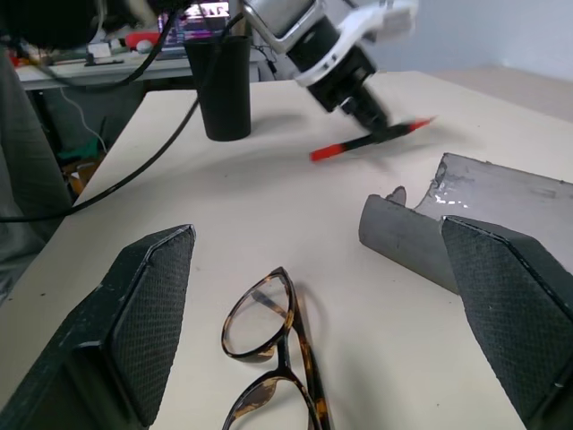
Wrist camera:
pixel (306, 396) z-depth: 14.7 cm
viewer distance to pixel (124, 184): 35.0 cm
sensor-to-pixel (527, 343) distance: 6.6 cm
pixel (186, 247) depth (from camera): 9.2 cm
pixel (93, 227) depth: 28.9 cm
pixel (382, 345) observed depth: 17.7 cm
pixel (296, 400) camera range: 15.5 cm
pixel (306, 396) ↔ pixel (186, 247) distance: 9.4 cm
